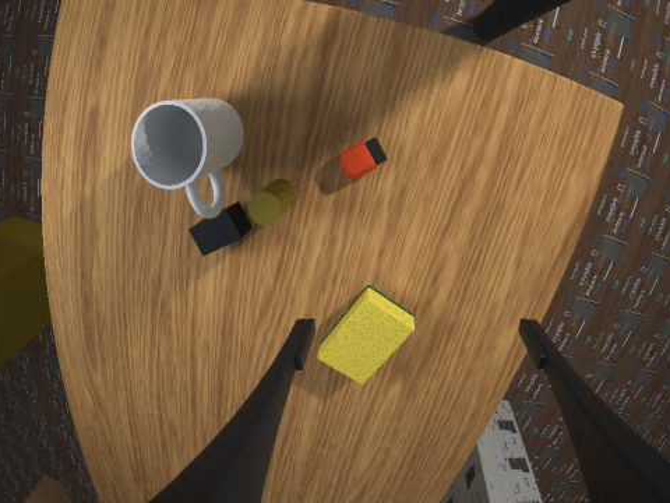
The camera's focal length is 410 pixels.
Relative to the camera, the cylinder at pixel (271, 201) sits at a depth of 0.334 metres.
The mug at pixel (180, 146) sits 0.378 metres from the camera.
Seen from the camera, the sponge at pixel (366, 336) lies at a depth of 0.400 metres.
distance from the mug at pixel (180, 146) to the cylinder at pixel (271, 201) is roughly 0.126 metres
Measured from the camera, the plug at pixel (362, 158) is 0.351 metres away.
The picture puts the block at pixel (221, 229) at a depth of 0.374 metres.
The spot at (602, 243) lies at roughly 1.227 metres from the camera.
